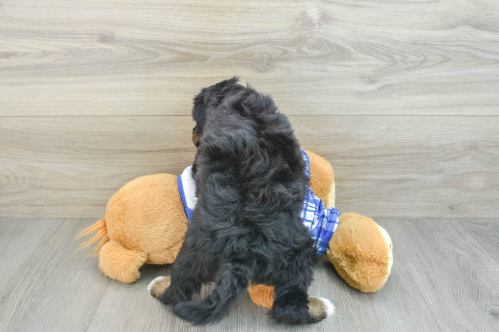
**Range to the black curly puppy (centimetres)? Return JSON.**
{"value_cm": 48.2}

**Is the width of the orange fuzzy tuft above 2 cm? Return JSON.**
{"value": true}

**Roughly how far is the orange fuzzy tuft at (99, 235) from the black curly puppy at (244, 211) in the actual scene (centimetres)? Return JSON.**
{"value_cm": 28.0}

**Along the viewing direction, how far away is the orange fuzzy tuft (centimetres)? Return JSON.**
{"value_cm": 64.7}

